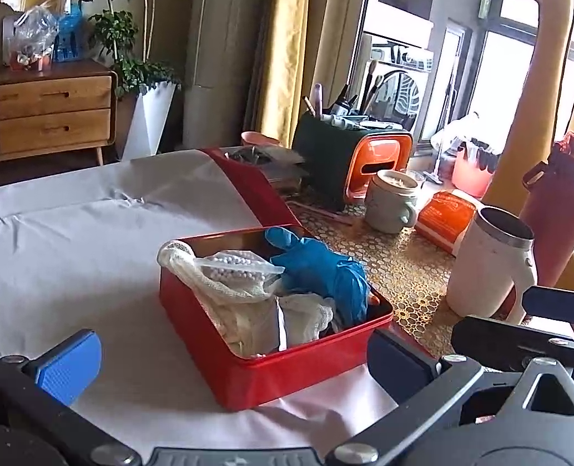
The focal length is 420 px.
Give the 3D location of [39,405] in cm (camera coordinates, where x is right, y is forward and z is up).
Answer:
(-4.3, 6.0, -3.2)

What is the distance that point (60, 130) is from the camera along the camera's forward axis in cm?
144.6

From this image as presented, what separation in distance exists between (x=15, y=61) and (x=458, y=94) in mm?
2720

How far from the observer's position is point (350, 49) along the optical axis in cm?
167.1

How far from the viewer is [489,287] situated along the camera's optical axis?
1.514 feet

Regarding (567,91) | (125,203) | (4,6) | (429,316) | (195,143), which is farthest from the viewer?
(195,143)

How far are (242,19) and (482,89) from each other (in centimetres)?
193.7

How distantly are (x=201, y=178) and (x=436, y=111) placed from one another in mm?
2466

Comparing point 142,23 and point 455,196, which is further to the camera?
point 142,23

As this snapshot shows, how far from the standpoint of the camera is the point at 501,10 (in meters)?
2.333

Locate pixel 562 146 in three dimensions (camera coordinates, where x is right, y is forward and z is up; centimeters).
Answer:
(35.2, 43.4, 10.7)

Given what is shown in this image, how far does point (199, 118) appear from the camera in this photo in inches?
72.62

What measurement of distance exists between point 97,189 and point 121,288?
9.72 inches

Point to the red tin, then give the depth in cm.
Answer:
[295,371], 32.8 cm

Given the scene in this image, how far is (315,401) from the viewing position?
1.129 feet

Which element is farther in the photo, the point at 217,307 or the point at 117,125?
the point at 117,125

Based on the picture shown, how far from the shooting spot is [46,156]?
61.54 inches

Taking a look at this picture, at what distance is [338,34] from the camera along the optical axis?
165.9 cm
